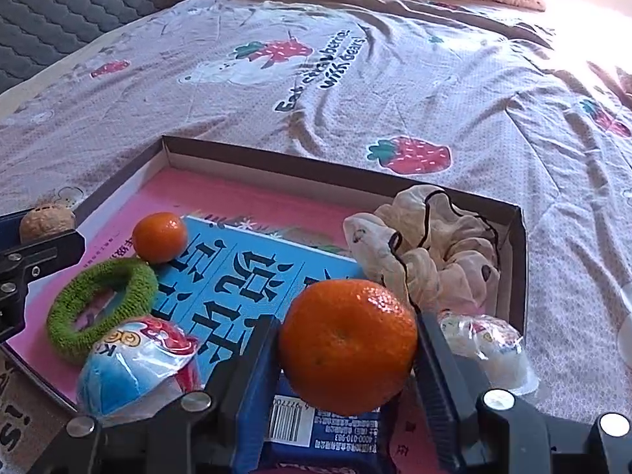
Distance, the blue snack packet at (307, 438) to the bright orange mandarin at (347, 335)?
79 mm
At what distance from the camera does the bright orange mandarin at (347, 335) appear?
99 mm
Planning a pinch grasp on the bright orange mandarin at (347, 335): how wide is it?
36 mm
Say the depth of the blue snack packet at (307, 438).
147 mm
